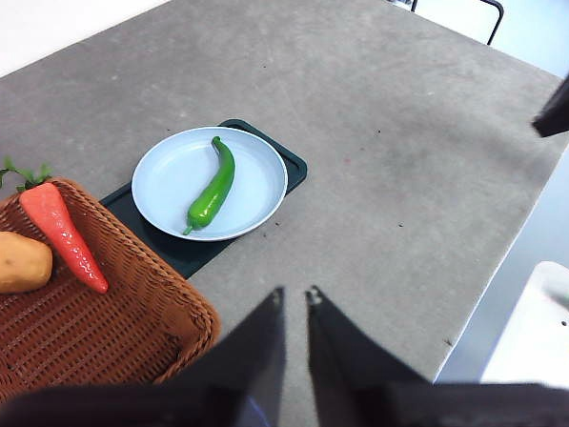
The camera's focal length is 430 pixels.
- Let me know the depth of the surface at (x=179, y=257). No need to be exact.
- 20 in
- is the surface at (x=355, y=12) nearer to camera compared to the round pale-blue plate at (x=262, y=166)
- nope
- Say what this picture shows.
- A gray tabletop is seen from above, with a green pepper on a pale plate that rests on a dark tray, next to a brown woven basket holding a red carrot-shaped item and a yellowish-orange item.
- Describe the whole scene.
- The camera looks down at a gray, stone-like table, with blurry dark gripper fingers at the bottom edge. A pale round plate with a long green pepper sits on a dark tray near the middle, and a brown woven basket on the left holds a red, carrot-like item with a green top and a rounded yellowish-orange item. Beyond the table's right edge are a pale floor and part of a white object, and a dark object pokes in at the right side of the frame.
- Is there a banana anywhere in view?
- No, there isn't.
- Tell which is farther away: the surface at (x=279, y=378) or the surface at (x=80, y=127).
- the surface at (x=80, y=127)
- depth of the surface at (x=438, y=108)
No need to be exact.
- 28 in
